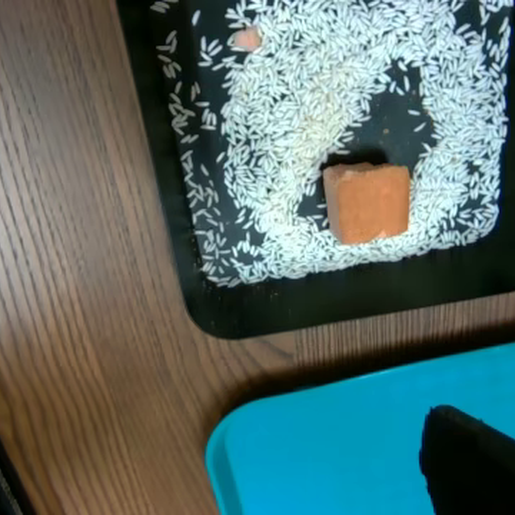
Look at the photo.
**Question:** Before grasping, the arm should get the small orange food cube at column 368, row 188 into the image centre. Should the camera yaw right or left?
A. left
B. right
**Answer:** B

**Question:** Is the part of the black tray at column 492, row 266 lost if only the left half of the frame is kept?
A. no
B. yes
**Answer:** B

